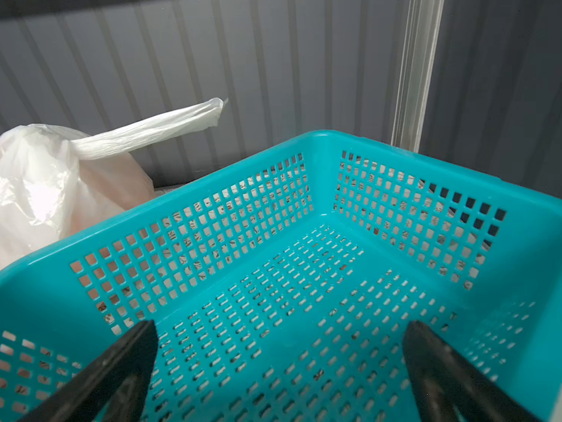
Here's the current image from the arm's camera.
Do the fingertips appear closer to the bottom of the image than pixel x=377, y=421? No
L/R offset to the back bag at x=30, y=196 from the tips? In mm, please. left: 211
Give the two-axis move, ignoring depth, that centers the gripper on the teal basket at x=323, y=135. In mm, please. right: 46 / up: 8
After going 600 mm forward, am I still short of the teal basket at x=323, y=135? No
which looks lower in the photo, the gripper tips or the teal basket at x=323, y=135 The gripper tips
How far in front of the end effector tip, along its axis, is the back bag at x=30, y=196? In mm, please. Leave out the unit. 122
